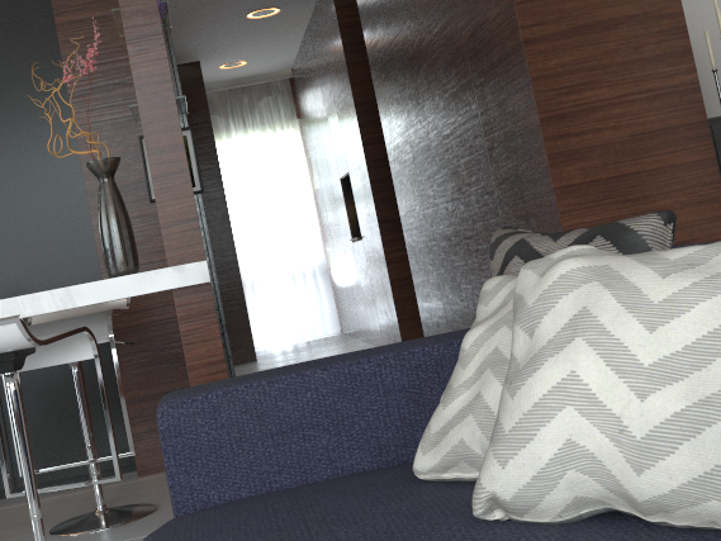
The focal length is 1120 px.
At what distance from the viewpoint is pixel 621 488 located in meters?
1.36

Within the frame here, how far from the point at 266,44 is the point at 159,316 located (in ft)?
16.9

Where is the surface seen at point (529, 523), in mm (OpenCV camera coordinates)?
(213, 321, 1470)

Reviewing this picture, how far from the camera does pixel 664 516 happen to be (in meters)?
1.35

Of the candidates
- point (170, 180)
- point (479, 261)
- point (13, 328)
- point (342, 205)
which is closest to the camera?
point (13, 328)

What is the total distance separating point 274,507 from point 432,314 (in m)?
4.29

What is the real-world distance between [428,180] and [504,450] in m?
4.07

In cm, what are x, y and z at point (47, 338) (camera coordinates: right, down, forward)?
(-83, 18, 295)

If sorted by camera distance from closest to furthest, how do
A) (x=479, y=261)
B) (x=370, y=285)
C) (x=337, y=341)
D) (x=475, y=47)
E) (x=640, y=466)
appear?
(x=640, y=466) < (x=475, y=47) < (x=479, y=261) < (x=370, y=285) < (x=337, y=341)

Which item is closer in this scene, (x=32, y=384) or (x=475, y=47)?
(x=475, y=47)

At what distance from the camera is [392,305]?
24.1ft

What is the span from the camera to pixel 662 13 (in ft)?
12.1

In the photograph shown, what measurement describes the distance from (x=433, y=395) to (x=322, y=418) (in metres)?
0.21

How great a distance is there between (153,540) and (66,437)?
2841 millimetres

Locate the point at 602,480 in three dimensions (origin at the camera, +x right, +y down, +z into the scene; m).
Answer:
(0.29, 0.25, 1.38)

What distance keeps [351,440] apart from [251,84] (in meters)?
8.70

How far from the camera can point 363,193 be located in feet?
25.0

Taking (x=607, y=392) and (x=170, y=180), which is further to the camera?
(x=170, y=180)

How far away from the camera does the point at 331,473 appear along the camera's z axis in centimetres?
210

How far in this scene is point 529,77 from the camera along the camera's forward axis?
3.65m

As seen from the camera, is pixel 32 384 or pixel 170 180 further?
pixel 32 384

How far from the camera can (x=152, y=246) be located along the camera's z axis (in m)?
4.44

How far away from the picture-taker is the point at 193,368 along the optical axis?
10.2ft
